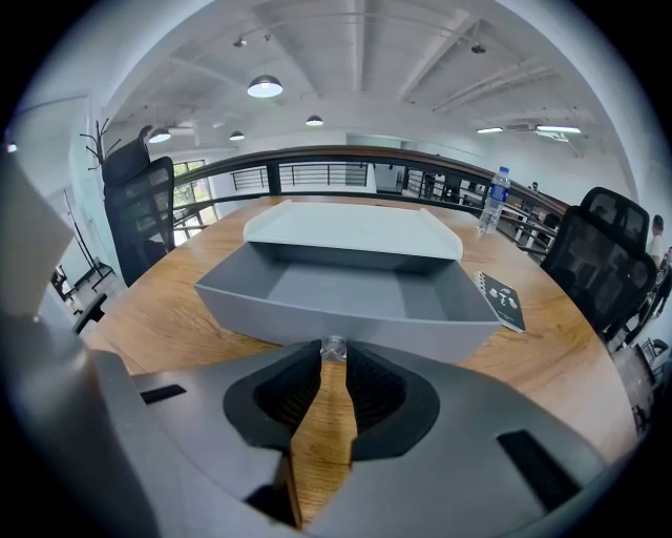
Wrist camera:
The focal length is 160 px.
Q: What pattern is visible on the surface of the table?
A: The surface of the table displays a light brown wood-grain pattern.
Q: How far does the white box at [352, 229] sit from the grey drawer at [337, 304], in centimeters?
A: around 8.8 cm
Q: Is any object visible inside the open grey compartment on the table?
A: No, the visible interior of the grey compartment is empty.
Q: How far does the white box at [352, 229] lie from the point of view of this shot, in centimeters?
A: around 18.4 cm
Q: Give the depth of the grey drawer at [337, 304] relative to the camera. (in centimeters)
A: around 15.9 cm
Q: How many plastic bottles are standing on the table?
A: One bottle.
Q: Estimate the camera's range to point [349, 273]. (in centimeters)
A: around 20.7 cm
